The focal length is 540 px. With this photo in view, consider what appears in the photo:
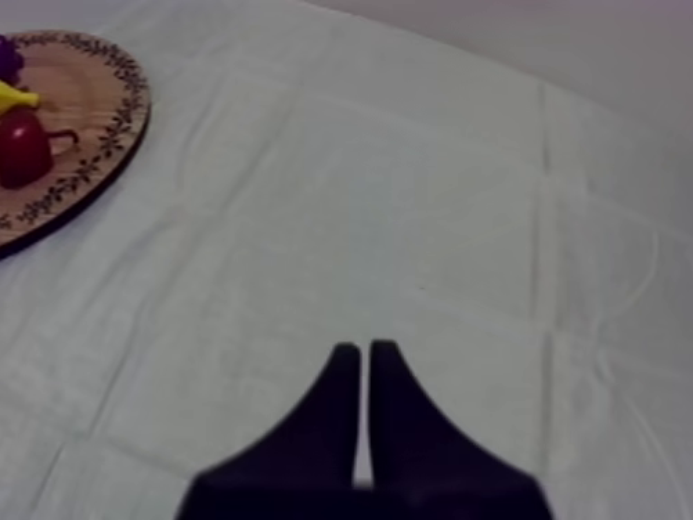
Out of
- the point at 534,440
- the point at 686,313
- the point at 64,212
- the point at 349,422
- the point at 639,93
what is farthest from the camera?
the point at 639,93

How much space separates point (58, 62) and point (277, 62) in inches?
8.51

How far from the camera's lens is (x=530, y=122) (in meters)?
0.508

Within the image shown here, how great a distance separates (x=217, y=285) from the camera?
12.61 inches

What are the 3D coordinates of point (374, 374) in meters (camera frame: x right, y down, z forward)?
(0.005, 0.021, 0.097)

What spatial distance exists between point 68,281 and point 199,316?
0.296ft

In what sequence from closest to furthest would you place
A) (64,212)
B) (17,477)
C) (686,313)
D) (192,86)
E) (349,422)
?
(349,422) → (17,477) → (64,212) → (686,313) → (192,86)

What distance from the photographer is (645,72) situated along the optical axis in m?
0.535

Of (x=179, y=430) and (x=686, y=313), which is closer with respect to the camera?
(x=179, y=430)

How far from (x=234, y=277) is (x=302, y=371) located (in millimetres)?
77

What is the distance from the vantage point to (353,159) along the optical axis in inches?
16.39

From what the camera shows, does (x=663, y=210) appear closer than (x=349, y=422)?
No

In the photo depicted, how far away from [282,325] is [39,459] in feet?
0.520

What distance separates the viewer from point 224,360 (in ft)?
0.946

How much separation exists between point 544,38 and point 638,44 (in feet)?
0.375

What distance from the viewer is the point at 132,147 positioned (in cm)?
37.3

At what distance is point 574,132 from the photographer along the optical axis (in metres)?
0.515

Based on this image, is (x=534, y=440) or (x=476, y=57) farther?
(x=476, y=57)

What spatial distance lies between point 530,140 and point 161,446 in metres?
0.416

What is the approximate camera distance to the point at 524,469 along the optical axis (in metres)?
0.271

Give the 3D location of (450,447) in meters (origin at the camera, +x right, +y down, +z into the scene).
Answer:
(0.014, 0.025, 0.069)

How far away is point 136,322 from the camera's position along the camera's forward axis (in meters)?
0.294

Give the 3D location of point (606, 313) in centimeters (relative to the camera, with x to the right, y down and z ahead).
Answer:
(19.0, 3.9, 36.2)
